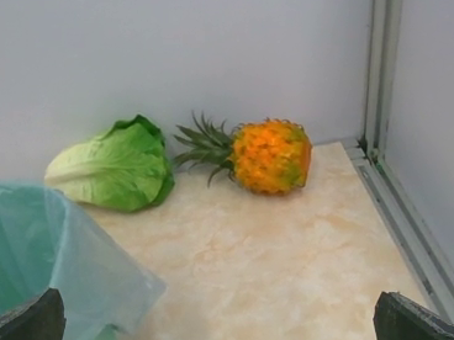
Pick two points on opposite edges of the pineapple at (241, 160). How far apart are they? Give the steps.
Real size ~ 8.0 cm
Endpoints: (240, 185), (243, 125)
Size in pixels = sqrt((243 - 240)**2 + (185 - 125)**2) = 60 px
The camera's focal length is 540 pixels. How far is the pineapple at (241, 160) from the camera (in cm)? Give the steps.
Distance from the camera = focal length * real size / size in pixels = 540 * 8.0 / 60 = 72.0 cm
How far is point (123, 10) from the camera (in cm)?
66.2
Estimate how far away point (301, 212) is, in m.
0.722
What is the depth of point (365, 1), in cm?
71.1
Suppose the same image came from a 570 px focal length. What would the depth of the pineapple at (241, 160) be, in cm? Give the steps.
Distance from the camera = focal length * real size / size in pixels = 570 * 8.0 / 60 = 76.0 cm
